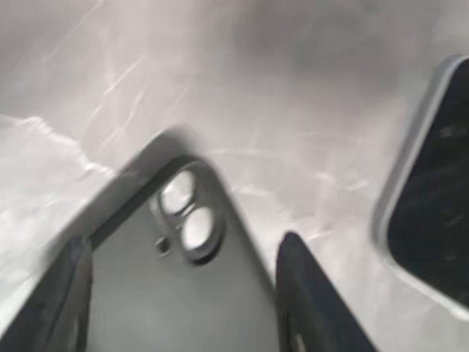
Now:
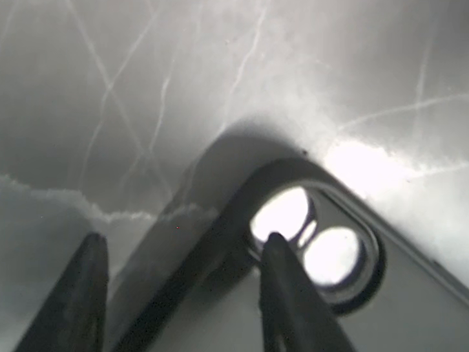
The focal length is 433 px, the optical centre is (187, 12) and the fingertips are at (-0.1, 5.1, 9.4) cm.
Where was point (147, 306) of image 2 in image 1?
[94, 232]
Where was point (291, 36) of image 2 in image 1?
[203, 92]
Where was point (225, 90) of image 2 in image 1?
[167, 110]
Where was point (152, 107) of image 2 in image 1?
[129, 106]
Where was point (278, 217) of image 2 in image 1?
[176, 195]
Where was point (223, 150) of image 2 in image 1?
[159, 143]
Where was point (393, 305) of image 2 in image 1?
[221, 268]
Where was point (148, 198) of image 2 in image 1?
[113, 160]
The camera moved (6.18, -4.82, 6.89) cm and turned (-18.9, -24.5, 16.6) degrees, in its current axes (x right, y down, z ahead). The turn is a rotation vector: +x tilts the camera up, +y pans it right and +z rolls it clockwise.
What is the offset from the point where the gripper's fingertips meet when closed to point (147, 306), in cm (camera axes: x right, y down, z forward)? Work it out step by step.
Match in image 1: (94, 232)
Lens distortion: small
Corrected for the turn = (94, 232) rotated by (18.9, 24.5, -16.6) degrees = (323, 66)
Shift in y = 66 − 306 = -240 px
Pixels from centre = 66 − 12 = 54 px
Depth = (focal length × move down − pixels from centre × move ahead) ÷ shift = (433 × (-4.82) − 54 × 6.89) ÷ (-240) = (-2087.06 − 372.06) ÷ (-240) = -2459.12 ÷ (-240) = 10.2 cm
Right of the camera ≈ -0.9 cm
Down from the camera ≈ 6.5 cm
From the fingertips = (right, down, depth) − fingertips = (-0.9, 6.5, 10.2) − (-0.1, 5.1, 9.4) = (-0.8, 1.4, 0.8) cm
Between the fingers? maybe
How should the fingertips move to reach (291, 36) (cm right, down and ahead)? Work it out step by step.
Match in image 1: (203, 92)
Lens distortion: small
Corrected for the turn = (203, 92) rotated by (18.9, 24.5, -16.6) degrees = (406, -90)
Shift in y = -90 − 36 = -126 px
Pixels from centre = -90 − 12 = -102 px
Depth = (focal length × move down − pixels from centre × move ahead) ÷ shift = (433 × (-4.82) − (-102) × 6.89) ÷ (-126) = (-2087.06 − (-702.78)) ÷ (-126) = -1384.28 ÷ (-126) = 11.0 cm
Right of the camera = (x − centre x) × depth ÷ focal length = (291 − 187) × 11.0 ÷ 433 = 2.6 cm
Down from the camera = (y − centre y) × depth ÷ focal length = (36 − 12) × 11.0 ÷ 433 = 0.6 cm
From the fingertips = (right, down, depth) − fingertips = (2.6, 0.6, 11.0) − (-0.1, 5.1, 9.4) = (2.7, -4.5, 1.6) cm
Between the fingers? no
